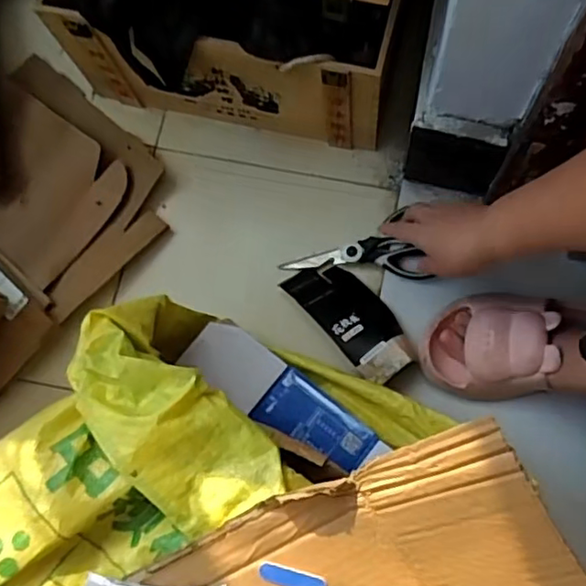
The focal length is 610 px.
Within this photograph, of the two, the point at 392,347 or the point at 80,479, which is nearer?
the point at 80,479

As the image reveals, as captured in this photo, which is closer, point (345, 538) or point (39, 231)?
point (345, 538)

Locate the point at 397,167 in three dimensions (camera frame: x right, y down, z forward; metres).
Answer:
(0.130, -0.151, 0.735)

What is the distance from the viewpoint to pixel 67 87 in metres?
0.81

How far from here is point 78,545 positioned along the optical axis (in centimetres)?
50.0

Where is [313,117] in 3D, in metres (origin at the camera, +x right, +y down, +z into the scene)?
(0.027, -0.197, 0.700)

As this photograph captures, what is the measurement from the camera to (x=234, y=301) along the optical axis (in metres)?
0.71

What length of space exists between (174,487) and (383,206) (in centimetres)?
40.9

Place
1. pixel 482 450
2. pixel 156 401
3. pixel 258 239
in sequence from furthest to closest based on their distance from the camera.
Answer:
pixel 258 239 → pixel 156 401 → pixel 482 450

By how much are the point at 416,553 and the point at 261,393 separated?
272 millimetres

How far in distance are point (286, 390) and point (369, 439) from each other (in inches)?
3.99

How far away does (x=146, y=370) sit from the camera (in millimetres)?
483

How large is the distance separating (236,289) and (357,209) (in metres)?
0.17

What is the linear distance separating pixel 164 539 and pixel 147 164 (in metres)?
0.44

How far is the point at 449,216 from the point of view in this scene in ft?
1.81

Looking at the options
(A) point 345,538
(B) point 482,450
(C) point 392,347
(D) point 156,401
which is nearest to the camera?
(B) point 482,450

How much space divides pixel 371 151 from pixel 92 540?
51.1 cm

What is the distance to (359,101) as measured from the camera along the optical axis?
637mm

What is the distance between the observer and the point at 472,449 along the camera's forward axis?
0.35 metres

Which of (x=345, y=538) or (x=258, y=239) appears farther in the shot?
(x=258, y=239)

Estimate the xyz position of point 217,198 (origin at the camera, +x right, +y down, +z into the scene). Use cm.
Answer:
(-8.7, -11.2, 75.0)

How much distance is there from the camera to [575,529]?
23.84 inches

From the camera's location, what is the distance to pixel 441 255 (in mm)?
567
